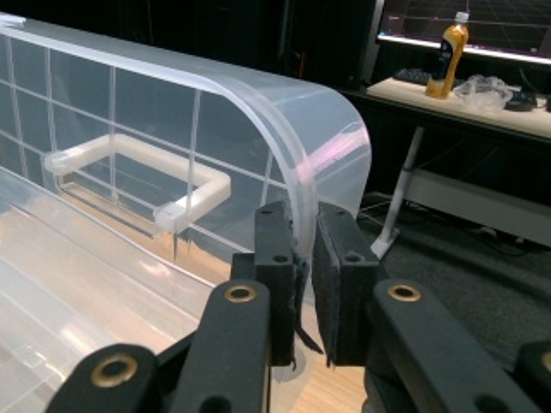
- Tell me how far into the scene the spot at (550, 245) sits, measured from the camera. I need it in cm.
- 140.5 centimeters
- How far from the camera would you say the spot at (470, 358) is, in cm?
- 5.6 centimeters
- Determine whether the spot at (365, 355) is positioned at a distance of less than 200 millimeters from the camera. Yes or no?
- yes
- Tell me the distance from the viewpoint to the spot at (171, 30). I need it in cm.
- 141.0 centimeters
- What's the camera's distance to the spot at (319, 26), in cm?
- 169.7 centimeters
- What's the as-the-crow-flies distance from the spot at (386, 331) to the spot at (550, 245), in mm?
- 1677 millimeters
